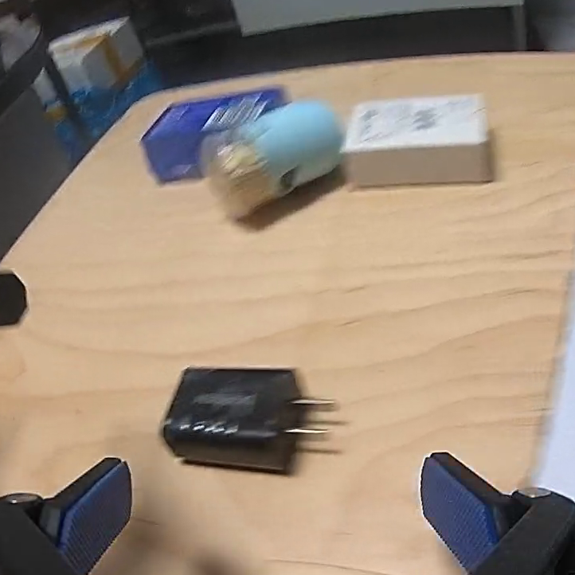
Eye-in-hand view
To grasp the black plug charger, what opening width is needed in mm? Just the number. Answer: 37
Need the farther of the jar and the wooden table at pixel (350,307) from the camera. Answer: jar
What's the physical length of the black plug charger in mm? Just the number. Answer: 55
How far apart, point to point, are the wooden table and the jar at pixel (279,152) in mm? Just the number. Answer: 96
